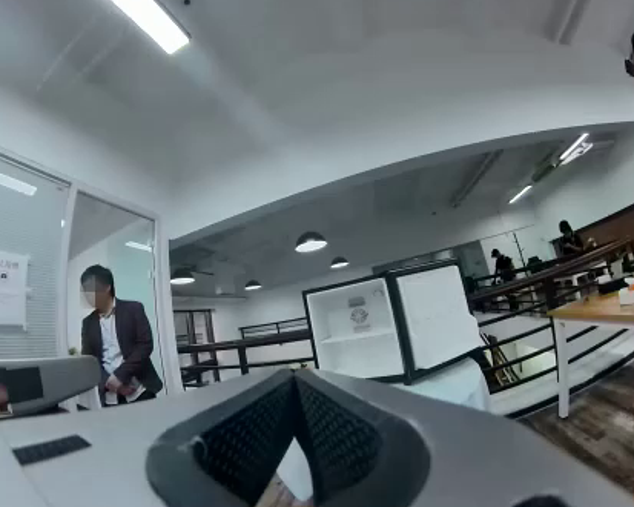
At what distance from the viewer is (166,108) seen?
81.97 inches

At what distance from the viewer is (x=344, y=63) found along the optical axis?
2.078 meters

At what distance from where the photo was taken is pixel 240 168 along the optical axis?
2.127 m

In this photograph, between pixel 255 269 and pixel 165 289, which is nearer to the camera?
pixel 165 289

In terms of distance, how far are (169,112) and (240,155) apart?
1137mm

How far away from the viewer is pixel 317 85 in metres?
2.109

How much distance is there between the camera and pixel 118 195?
1669 mm

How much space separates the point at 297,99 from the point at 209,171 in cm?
118.9

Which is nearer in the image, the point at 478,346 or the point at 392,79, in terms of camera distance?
the point at 478,346

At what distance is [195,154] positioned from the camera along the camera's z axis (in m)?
2.339

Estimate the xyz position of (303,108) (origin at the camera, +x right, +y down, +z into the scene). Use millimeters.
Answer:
(-116, -1441, 2086)

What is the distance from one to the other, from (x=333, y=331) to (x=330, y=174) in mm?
1252

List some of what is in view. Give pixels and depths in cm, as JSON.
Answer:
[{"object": "fridge", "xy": [363, 324], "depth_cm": 113.1}]

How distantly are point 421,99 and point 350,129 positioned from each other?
2.370ft

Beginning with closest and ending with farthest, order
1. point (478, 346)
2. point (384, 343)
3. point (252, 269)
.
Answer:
point (478, 346)
point (384, 343)
point (252, 269)

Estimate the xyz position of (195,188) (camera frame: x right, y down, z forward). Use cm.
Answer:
(-128.6, -70.6, 223.2)

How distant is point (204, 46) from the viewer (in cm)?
164.9

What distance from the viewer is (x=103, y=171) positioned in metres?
1.553
